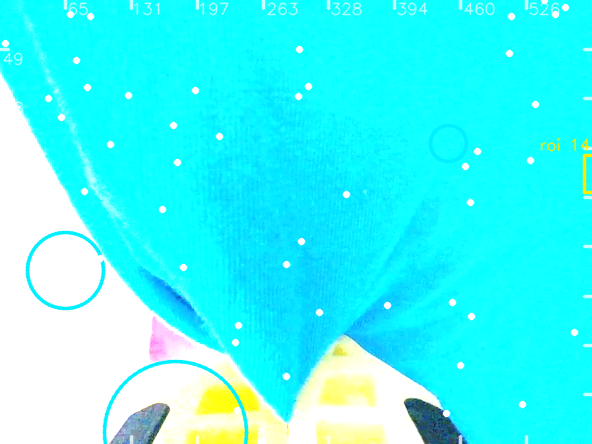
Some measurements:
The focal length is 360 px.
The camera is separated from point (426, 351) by 107 mm.
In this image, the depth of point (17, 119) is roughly 437 mm.
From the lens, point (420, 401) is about 61 mm away.
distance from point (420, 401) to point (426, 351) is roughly 50 mm
